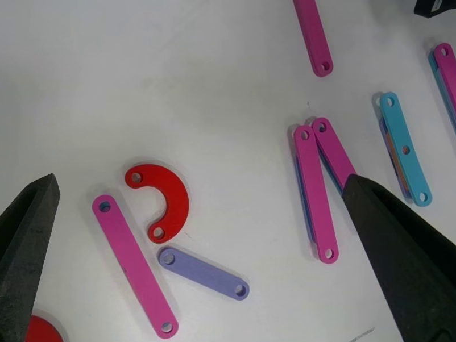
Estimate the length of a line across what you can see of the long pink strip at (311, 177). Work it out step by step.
Physical span: about 12.9 cm
Edge pixels: (301, 125), (328, 263)
Apparent span = sqrt((328 - 301)^2 + (263 - 125)^2) = 141 px
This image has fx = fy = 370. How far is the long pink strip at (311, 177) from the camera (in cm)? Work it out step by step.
Depth = focal length * physical span / apparent span = 370 * 12.9 / 141 = 33.9 cm
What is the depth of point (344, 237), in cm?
35.5
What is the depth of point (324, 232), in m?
0.338
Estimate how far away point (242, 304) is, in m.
0.330
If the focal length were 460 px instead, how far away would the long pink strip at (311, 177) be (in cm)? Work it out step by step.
Depth = focal length * physical span / apparent span = 460 * 12.9 / 141 = 42.1 cm
